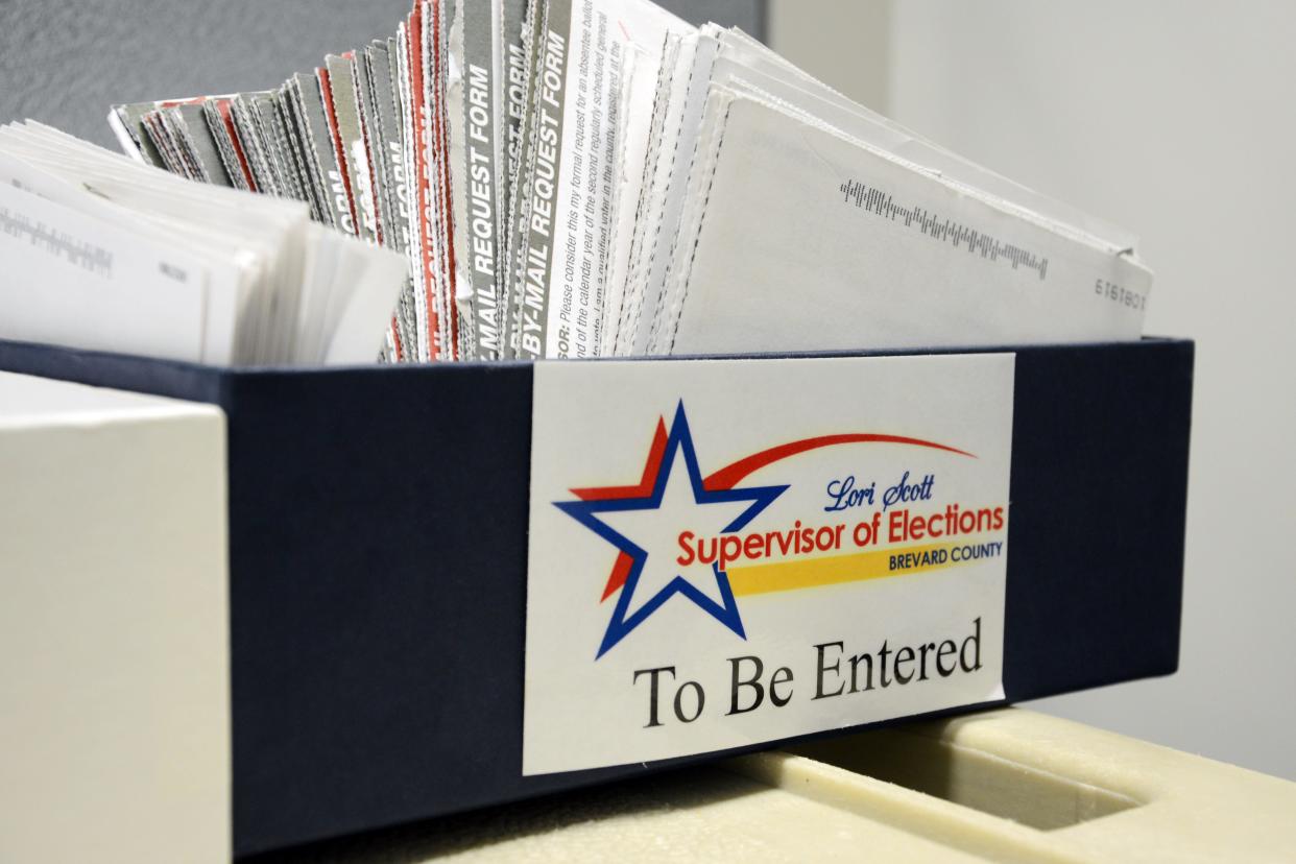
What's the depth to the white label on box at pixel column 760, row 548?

53.0 centimetres.

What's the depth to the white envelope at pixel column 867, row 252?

56.8 centimetres.

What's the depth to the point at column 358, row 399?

46.2 centimetres.

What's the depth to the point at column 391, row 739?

47.3 centimetres.

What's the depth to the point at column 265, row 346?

46.9 centimetres.

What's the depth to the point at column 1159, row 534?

62.8 centimetres.

